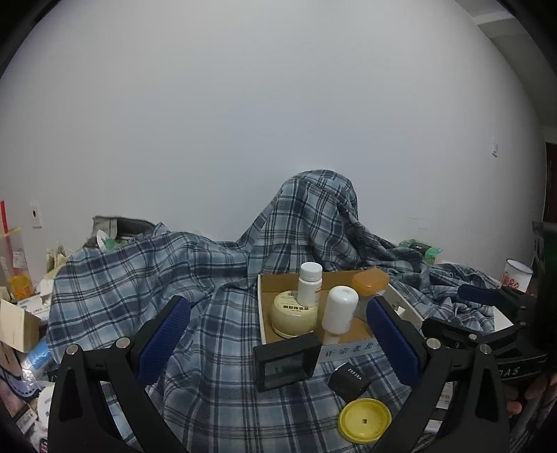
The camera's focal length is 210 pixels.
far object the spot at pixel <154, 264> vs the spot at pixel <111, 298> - the spot at pixel <154, 264>
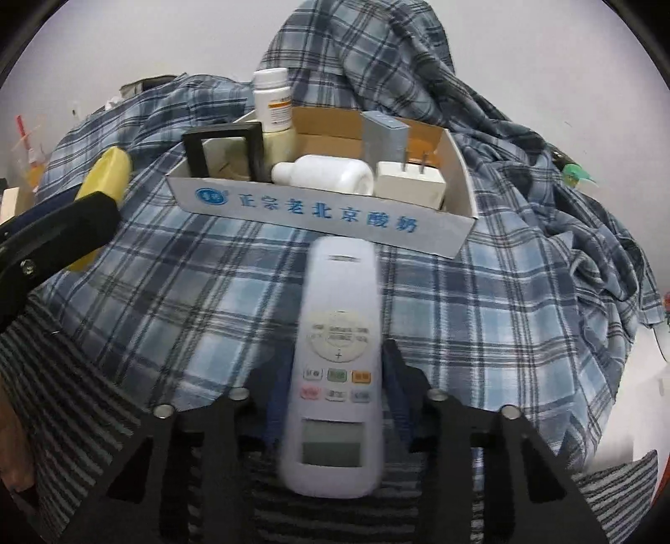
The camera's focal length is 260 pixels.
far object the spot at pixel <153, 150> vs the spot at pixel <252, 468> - the spot at pixel <153, 150>
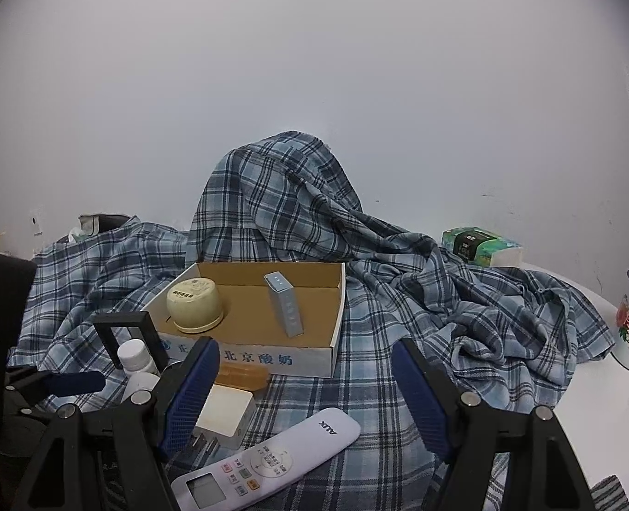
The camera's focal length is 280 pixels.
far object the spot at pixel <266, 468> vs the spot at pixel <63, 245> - the spot at pixel <63, 245>
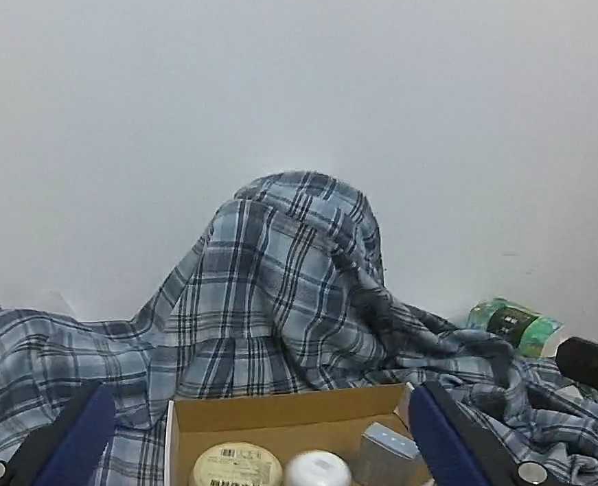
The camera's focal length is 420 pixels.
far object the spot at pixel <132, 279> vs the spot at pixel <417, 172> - the spot at pixel <417, 172>
